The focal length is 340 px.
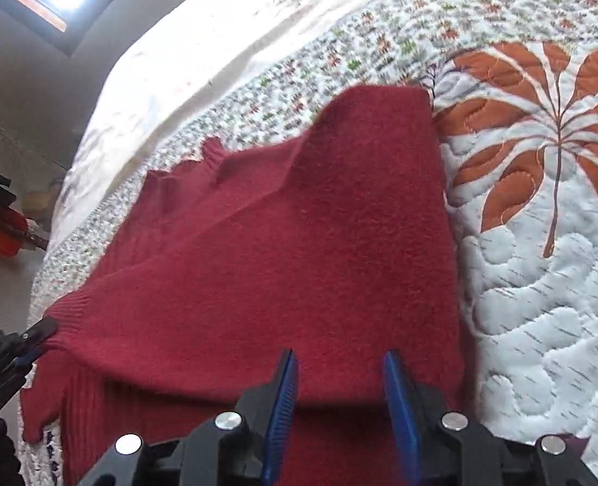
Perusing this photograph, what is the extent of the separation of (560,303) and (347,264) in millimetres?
103

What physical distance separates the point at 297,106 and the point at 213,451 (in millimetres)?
292

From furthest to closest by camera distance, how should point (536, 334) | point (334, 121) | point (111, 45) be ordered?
point (111, 45), point (334, 121), point (536, 334)

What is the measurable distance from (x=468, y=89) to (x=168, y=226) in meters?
0.287

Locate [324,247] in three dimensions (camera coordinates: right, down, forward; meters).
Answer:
(0.014, 0.002, 0.183)

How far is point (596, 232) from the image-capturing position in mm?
99

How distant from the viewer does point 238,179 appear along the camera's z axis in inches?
11.05

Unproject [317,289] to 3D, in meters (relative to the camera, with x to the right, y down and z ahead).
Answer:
(0.010, 0.025, 0.179)

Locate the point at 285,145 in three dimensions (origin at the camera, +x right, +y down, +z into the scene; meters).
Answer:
(-0.012, -0.079, 0.264)

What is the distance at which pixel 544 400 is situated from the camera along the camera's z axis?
0.089 meters

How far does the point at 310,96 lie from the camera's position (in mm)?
290

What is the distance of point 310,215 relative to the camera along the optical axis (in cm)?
19.6

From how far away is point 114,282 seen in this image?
11.95 inches

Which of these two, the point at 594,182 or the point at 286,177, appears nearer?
the point at 594,182

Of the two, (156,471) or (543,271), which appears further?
(543,271)

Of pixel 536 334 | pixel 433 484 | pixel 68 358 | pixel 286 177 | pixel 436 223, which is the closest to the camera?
pixel 433 484

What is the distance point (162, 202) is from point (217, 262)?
0.149 meters

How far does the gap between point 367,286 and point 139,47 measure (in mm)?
1212

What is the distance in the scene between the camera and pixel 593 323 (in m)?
0.089

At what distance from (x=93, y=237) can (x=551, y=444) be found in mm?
612

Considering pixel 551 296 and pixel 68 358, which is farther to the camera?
pixel 68 358

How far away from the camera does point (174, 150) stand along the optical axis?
16.07 inches

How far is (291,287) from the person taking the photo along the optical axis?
0.629 feet
